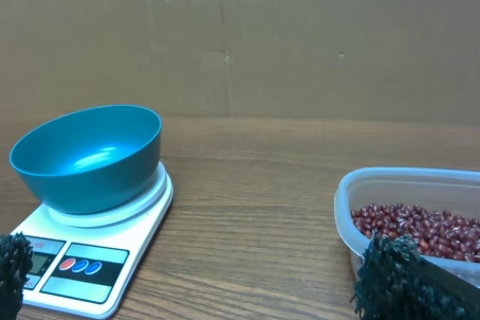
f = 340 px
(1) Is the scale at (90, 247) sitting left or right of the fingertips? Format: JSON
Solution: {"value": "left"}
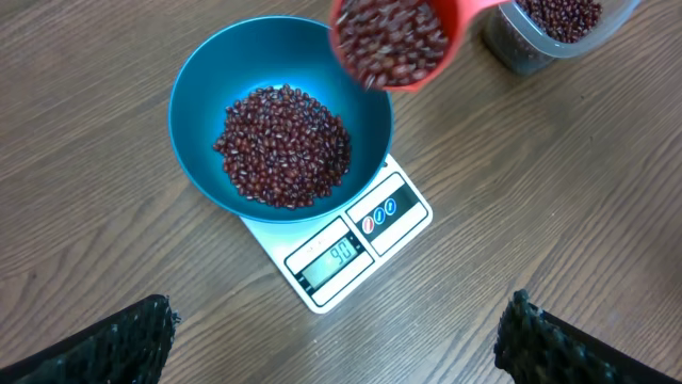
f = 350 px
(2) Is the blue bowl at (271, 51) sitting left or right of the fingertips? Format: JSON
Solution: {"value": "left"}
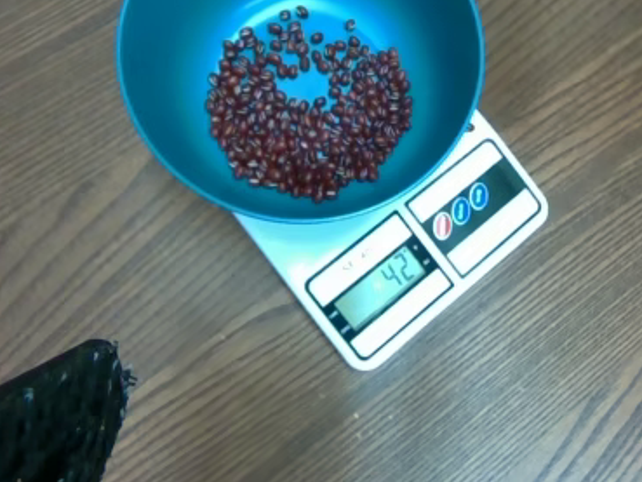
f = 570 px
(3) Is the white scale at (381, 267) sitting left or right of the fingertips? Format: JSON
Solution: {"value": "left"}
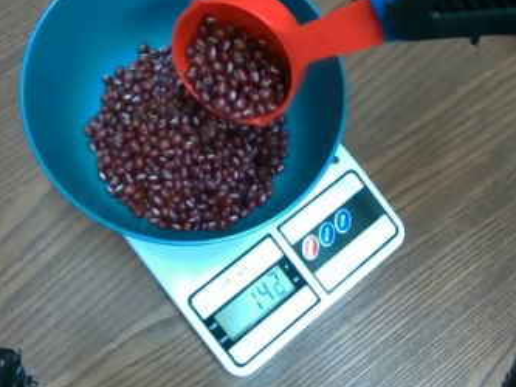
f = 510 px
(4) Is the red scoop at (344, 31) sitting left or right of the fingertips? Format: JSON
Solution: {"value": "right"}
